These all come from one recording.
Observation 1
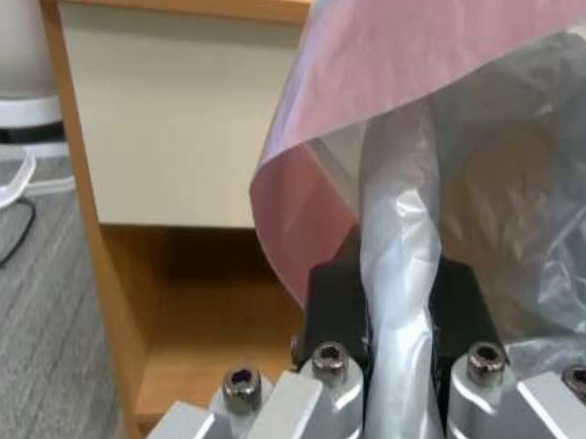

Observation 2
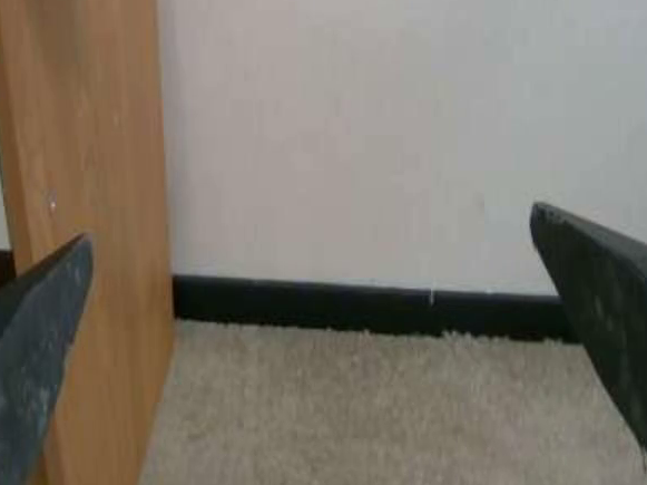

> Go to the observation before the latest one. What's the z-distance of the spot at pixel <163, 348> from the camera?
0.603 metres
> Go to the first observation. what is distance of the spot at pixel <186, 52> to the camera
0.357 metres
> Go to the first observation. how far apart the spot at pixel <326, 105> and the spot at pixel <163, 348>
0.546 metres
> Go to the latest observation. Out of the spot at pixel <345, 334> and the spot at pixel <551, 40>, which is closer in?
the spot at pixel <551, 40>
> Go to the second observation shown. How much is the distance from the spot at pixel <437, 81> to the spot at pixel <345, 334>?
0.297 metres
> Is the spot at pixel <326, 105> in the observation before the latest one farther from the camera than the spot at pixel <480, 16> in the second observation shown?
no
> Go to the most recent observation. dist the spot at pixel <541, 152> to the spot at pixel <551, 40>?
0.112 metres
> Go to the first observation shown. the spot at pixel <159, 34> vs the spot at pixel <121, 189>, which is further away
the spot at pixel <121, 189>
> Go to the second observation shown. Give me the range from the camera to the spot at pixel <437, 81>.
0.676 metres
